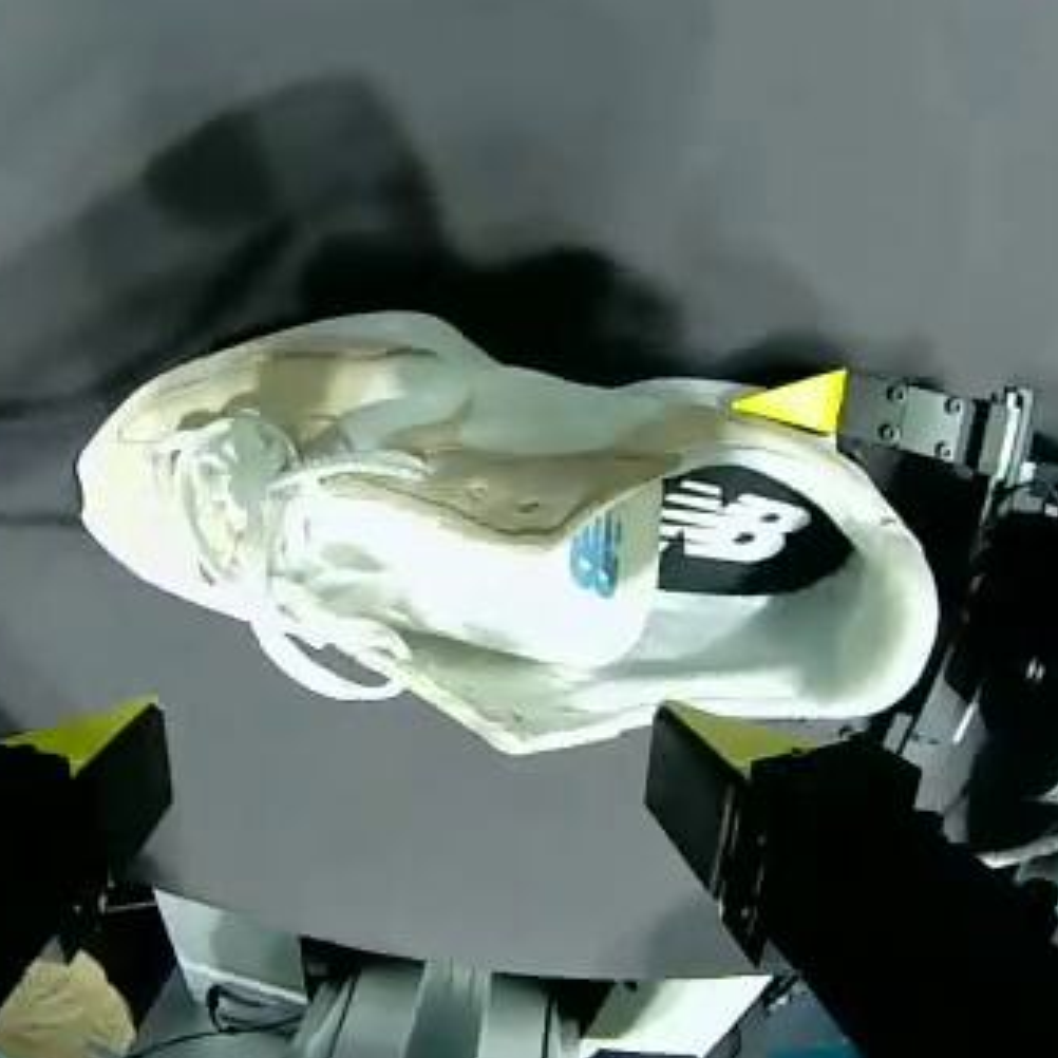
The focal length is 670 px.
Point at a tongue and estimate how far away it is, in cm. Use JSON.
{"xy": [565, 603], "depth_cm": 18.1}
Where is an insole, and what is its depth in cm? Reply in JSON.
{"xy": [739, 536], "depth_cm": 20.3}
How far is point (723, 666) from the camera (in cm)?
18.6
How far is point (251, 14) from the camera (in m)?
0.218
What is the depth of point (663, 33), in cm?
19.8
